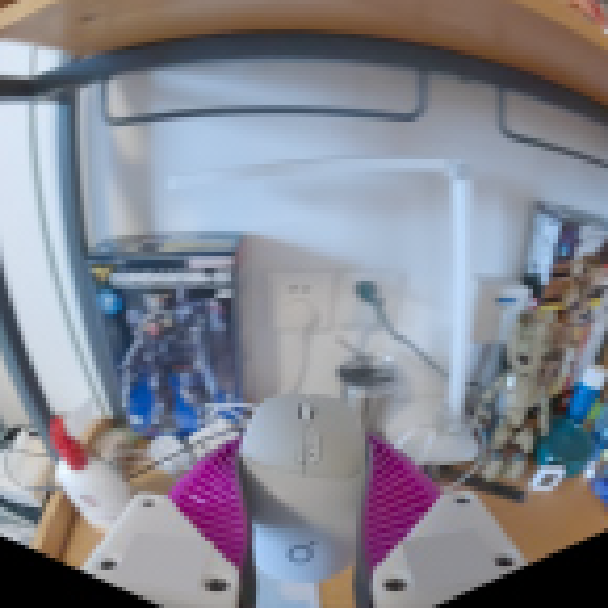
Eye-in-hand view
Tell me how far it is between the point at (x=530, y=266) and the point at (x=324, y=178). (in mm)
408 millimetres
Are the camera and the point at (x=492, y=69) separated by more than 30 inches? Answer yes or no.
No
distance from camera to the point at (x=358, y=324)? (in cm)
64.1 centimetres
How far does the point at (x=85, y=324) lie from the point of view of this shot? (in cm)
55.9 centimetres
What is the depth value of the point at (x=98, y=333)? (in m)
0.567 metres
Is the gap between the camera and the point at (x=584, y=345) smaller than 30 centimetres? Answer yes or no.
No
